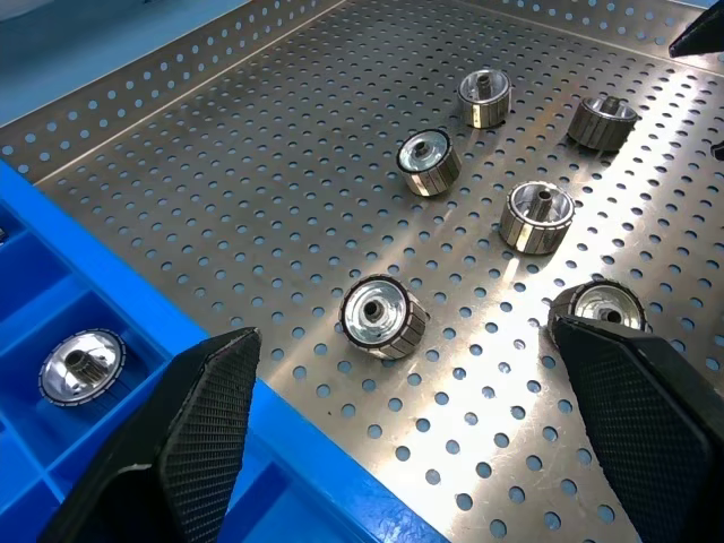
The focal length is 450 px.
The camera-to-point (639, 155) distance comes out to 0.317 m.
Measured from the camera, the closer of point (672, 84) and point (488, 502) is point (488, 502).
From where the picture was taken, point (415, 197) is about 0.315 m away.
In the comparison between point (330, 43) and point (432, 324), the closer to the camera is point (432, 324).
